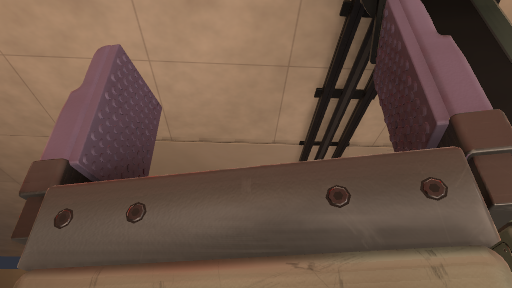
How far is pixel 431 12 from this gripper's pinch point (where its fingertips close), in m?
0.881

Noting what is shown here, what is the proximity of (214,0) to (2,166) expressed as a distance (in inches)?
75.84

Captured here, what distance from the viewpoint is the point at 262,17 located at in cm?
118.9

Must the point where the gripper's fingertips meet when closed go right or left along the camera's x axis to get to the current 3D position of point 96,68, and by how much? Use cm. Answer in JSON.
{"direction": "left", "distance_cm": 5.5}

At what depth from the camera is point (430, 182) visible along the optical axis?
61 millimetres

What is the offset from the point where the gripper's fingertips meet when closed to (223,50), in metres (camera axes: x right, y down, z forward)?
(-0.134, -0.354, 1.189)

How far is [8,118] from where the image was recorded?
1.680 metres

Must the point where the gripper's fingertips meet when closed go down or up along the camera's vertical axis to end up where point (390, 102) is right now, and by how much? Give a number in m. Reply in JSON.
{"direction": "down", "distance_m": 0.018}

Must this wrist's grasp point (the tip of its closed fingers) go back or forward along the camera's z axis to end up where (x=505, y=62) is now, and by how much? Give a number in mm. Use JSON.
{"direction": "forward", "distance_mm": 564}

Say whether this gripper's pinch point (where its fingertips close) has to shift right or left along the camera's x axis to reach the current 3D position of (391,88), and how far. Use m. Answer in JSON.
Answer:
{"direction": "right", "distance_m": 0.046}

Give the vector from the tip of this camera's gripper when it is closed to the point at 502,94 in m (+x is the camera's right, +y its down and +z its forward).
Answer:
(0.504, -0.068, 0.523)

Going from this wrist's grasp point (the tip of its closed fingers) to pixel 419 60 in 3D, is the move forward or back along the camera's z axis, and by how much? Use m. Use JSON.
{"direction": "back", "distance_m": 0.040}

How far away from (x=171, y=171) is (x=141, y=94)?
2.094 metres

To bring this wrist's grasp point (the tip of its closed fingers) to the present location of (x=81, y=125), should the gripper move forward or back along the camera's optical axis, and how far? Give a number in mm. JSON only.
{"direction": "back", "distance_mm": 29}

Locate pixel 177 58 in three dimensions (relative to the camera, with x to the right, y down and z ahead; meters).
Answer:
(-0.333, -0.363, 1.350)

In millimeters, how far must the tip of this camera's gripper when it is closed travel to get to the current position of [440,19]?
863

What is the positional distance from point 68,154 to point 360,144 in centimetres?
194.5

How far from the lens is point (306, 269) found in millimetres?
56

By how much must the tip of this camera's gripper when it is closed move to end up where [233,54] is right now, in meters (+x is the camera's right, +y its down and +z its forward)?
(-0.094, -0.343, 1.207)

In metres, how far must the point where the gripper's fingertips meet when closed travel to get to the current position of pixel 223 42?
1.222
